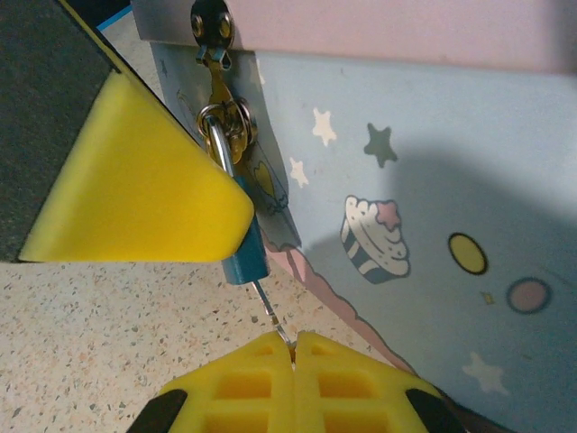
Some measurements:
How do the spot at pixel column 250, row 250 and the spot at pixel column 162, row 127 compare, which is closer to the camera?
the spot at pixel column 162, row 127
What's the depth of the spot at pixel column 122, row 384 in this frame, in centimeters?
around 17.4 cm
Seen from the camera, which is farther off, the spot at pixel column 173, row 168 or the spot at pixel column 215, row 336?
the spot at pixel column 215, row 336
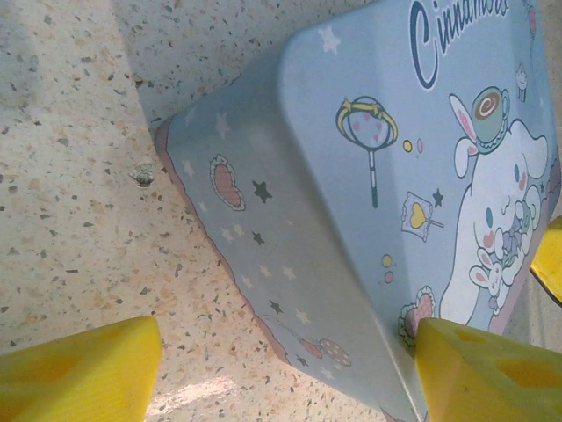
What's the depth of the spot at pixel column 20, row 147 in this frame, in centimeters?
around 9.9 cm
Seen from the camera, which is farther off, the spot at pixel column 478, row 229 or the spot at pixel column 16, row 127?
the spot at pixel column 478, row 229
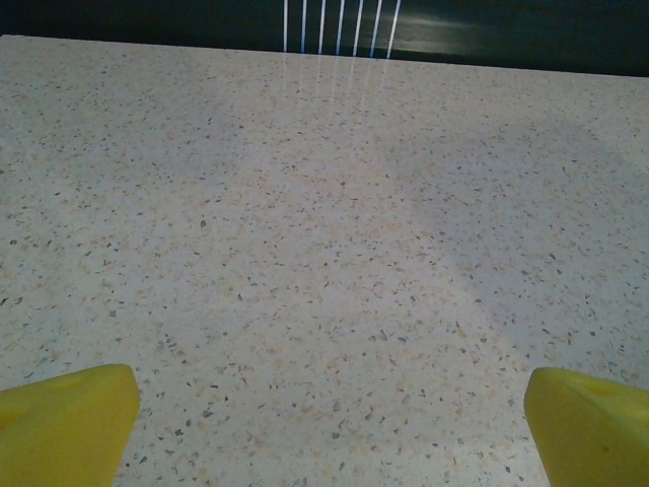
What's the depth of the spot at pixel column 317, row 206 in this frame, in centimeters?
around 25.3 cm
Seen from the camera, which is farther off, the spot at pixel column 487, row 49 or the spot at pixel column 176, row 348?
the spot at pixel column 487, row 49
